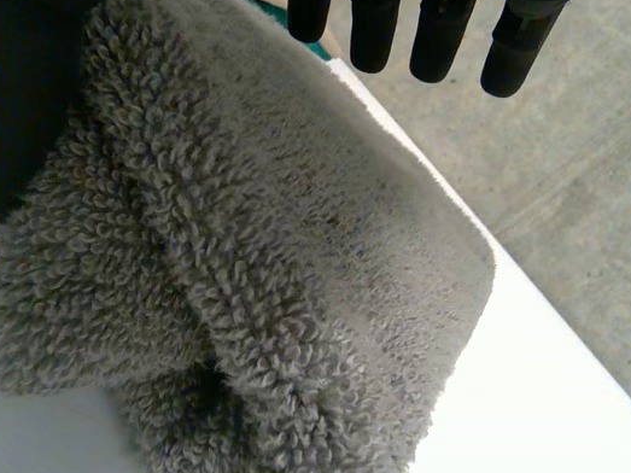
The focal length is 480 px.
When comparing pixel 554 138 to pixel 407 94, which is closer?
pixel 554 138

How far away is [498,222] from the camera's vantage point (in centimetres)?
64.9

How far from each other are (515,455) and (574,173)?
483 mm

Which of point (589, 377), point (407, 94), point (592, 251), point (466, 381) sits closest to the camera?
point (466, 381)

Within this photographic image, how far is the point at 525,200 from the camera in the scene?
63.2 cm

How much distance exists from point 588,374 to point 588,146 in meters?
0.287

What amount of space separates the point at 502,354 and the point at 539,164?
0.403 metres

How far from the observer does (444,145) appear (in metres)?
0.700

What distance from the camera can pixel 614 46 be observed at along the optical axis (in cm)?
58.9

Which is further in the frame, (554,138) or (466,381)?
(554,138)

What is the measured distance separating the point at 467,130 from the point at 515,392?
1.589 feet

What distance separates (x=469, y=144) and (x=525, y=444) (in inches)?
20.29

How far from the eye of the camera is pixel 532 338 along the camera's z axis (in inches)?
15.38

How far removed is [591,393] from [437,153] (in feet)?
1.285

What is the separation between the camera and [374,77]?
77.5 cm

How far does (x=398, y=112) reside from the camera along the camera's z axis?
746 millimetres

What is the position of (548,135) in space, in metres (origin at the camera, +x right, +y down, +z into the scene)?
(0.298, -0.130, 0.622)

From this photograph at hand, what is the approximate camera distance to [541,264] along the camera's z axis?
61.5 centimetres

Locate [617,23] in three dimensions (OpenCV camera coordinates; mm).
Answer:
(365, -259, 589)

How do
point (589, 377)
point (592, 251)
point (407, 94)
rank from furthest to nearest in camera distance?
point (407, 94) > point (592, 251) > point (589, 377)

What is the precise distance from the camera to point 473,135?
677 mm

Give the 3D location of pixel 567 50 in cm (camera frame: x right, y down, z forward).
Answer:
(32.2, -23.8, 61.8)

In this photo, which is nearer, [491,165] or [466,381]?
[466,381]
